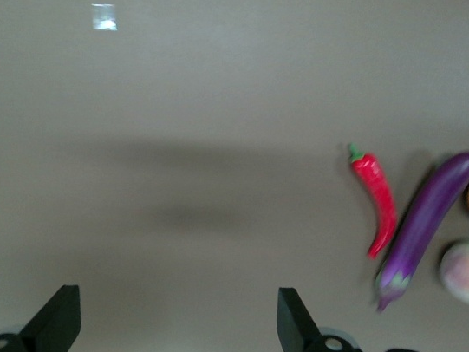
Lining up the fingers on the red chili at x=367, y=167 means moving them 23 cm right and 4 cm up.
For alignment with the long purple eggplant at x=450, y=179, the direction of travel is right.
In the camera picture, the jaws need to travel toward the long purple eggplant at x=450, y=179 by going up.
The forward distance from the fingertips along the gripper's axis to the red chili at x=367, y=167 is 28 cm.
